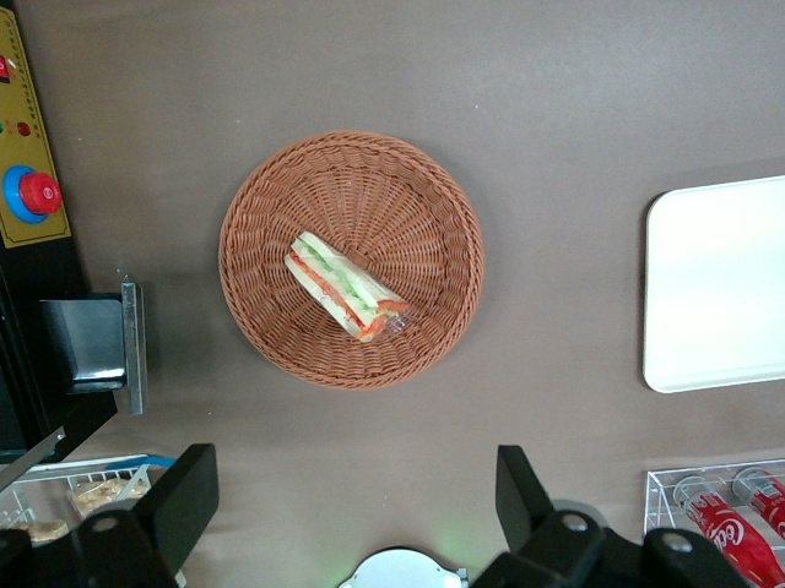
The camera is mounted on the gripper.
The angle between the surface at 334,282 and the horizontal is 48 degrees.
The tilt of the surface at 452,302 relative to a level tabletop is 63 degrees.
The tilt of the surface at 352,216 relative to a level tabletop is 4 degrees.
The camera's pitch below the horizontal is 73 degrees.
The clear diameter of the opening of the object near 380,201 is 27cm.
